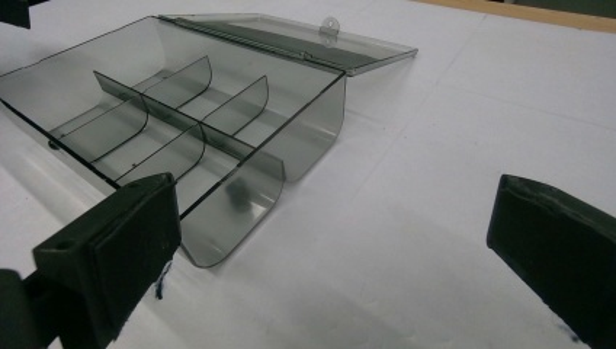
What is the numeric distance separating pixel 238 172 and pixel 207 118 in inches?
2.80

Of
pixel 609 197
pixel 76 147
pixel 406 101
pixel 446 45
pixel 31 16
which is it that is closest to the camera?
pixel 609 197

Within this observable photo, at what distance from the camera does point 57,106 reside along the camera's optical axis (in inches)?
8.65

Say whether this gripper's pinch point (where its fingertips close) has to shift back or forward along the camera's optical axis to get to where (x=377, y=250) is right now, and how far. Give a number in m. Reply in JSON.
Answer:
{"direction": "forward", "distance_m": 0.036}

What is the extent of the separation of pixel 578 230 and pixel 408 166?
12.2 cm

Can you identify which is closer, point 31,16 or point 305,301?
point 305,301

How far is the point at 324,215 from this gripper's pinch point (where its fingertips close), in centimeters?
5.3

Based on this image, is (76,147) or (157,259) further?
(76,147)

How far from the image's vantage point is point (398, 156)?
0.624ft

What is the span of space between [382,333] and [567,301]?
73 millimetres

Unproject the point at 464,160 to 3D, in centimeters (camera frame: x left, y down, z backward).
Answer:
(-9.2, -0.8, -18.5)

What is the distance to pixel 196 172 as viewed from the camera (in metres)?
0.188

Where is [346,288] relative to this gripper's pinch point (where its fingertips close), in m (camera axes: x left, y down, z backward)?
(-0.008, 0.043, -0.025)

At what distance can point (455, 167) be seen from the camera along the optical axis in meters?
0.181

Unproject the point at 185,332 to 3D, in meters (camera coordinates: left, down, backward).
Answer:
(0.050, 0.065, -0.128)

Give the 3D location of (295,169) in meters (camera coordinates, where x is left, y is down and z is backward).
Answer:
(0.006, -0.003, -0.170)

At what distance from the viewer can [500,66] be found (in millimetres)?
254

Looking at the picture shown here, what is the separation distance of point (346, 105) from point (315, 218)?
3.95 inches

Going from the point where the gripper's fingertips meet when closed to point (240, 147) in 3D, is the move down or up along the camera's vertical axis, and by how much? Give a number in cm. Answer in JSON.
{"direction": "up", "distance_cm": 2.2}

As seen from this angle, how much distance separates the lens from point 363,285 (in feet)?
0.451

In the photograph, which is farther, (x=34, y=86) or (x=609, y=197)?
(x=34, y=86)

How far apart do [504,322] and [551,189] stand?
77mm

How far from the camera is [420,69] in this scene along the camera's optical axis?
257mm

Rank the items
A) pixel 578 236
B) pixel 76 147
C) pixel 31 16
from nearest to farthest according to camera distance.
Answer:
1. pixel 578 236
2. pixel 76 147
3. pixel 31 16

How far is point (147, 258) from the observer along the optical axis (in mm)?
71

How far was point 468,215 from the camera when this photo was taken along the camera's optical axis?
0.159m

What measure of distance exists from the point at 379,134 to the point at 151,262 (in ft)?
0.531
